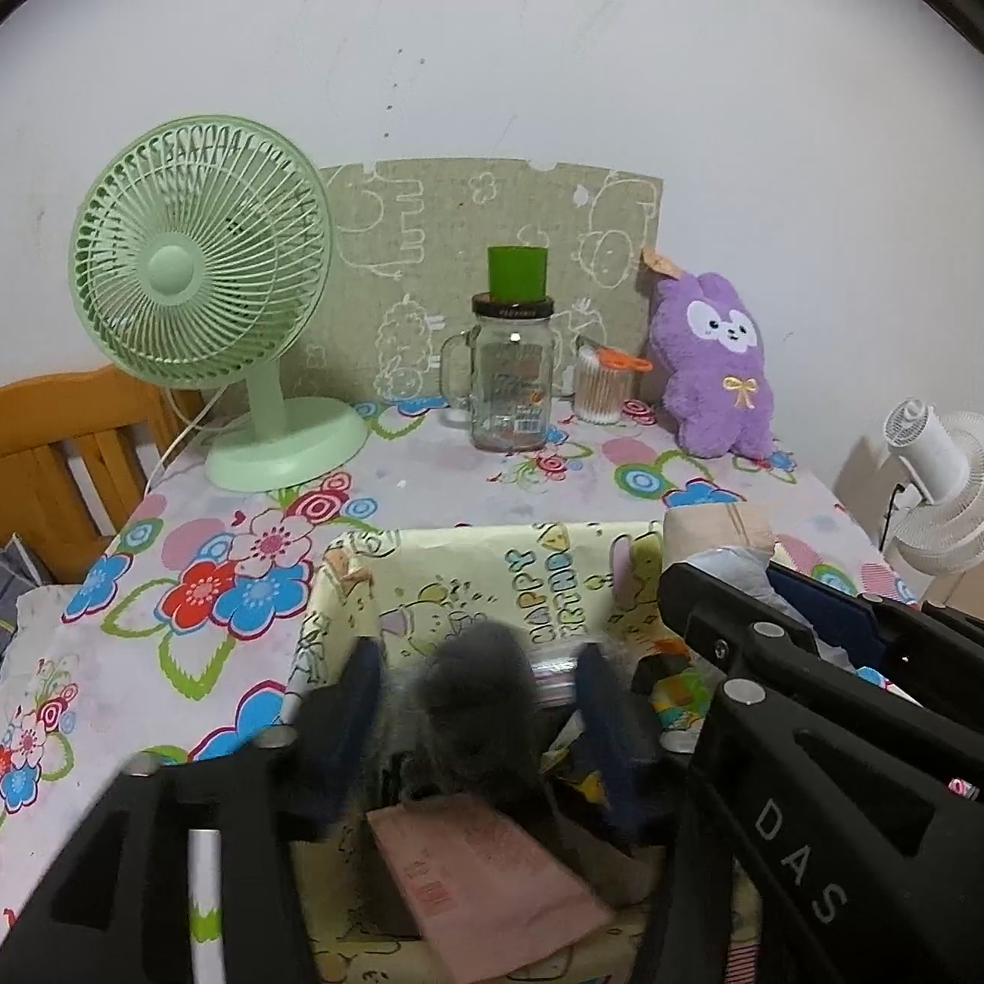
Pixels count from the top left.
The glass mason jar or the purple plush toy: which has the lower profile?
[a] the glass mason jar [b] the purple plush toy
a
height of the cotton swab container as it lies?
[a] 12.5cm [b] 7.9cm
b
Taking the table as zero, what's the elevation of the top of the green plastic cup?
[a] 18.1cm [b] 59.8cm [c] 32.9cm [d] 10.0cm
a
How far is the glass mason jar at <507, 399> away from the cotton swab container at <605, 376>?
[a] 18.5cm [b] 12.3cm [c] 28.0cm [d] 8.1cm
b
